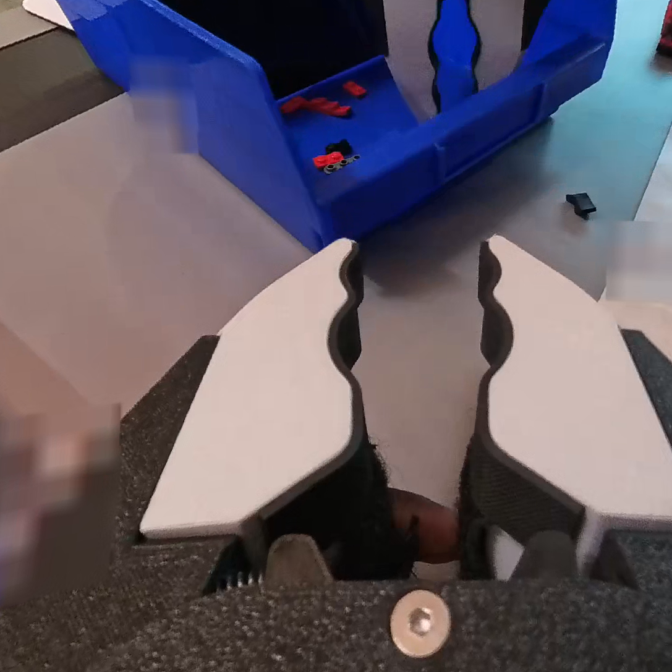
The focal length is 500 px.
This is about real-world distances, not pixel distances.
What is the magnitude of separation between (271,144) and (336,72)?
0.188 m

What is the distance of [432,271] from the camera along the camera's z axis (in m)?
0.226

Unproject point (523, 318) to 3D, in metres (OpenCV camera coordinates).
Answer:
(0.037, -0.004, 0.092)

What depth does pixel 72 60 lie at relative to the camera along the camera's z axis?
38.1cm

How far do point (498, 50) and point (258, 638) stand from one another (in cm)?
25.5

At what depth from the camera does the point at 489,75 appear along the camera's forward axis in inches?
9.17

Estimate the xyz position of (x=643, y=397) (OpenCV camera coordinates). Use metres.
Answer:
(0.049, 0.010, 0.074)

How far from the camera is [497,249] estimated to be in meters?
0.112

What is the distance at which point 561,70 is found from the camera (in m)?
0.222

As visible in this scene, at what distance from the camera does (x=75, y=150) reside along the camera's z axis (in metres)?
0.312

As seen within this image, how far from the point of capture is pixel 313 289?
0.108m

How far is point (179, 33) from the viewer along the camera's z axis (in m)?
0.172

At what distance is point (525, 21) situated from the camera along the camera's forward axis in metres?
0.211

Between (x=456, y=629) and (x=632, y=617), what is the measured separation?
0.058 feet

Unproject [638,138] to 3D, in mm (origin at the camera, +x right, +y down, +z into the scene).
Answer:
(181, -118, 260)
